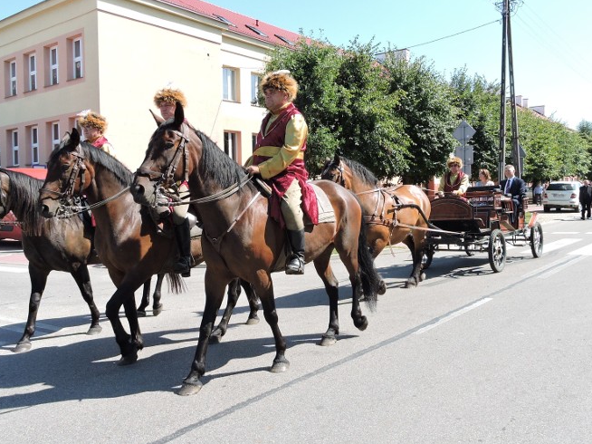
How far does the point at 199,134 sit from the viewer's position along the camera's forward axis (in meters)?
4.51

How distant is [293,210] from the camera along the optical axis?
15.7 ft

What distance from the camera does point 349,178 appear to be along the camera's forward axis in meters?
8.10

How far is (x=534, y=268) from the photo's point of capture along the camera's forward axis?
10.7 metres

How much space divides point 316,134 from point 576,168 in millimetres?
31282

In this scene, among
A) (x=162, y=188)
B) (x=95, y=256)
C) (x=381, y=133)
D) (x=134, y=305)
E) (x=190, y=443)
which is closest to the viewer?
(x=190, y=443)

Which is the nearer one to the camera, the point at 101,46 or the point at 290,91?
the point at 290,91

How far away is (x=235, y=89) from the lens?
2801 centimetres

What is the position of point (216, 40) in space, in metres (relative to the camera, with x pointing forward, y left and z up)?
(25.46, 3.71, 8.53)

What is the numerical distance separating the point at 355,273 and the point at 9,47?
2468cm

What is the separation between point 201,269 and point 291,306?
5.58m

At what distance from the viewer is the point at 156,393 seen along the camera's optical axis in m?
4.41

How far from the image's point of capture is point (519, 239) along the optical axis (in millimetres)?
12689

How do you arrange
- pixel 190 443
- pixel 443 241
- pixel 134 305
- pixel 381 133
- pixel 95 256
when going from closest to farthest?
1. pixel 190 443
2. pixel 134 305
3. pixel 95 256
4. pixel 443 241
5. pixel 381 133

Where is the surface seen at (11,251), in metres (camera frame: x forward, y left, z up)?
(17.07, 8.75, -0.90)

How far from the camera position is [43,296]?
9.31 metres

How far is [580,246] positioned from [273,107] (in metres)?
12.8

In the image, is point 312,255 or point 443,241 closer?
point 312,255

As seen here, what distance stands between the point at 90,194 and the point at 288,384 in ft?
8.68

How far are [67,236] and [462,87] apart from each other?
85.5 ft

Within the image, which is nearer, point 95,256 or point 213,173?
point 213,173

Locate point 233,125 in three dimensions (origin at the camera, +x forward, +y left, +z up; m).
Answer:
(27.24, 3.15, 4.83)

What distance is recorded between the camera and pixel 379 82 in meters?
19.3
